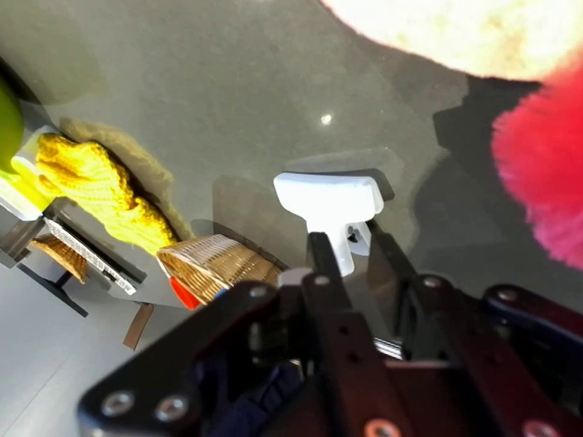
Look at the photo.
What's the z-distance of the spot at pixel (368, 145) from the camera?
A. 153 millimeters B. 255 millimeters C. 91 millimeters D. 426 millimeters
B.
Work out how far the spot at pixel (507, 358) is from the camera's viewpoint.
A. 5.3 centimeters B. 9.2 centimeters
B.
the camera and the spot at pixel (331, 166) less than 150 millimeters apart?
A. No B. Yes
A.
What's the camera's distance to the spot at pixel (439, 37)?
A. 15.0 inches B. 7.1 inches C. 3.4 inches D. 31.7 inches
B.
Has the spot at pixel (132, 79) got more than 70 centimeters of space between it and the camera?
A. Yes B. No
B.
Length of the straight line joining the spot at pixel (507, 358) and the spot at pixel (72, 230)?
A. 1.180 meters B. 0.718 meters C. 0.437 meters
A.
